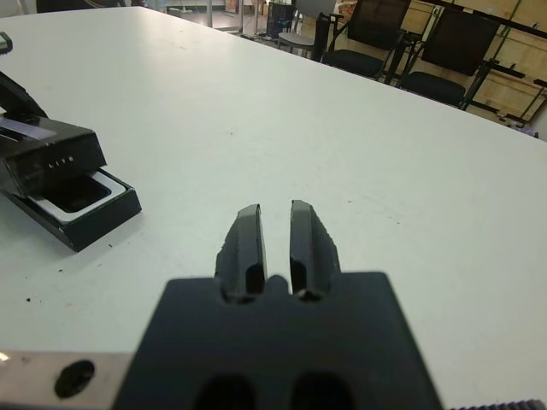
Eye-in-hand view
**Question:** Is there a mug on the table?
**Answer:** No, there isn't

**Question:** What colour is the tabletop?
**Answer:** White

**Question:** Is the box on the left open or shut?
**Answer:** The box is open.

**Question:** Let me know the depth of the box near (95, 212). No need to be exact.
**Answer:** About 6 inches

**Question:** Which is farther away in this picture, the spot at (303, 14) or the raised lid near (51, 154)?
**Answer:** The spot at (303, 14)

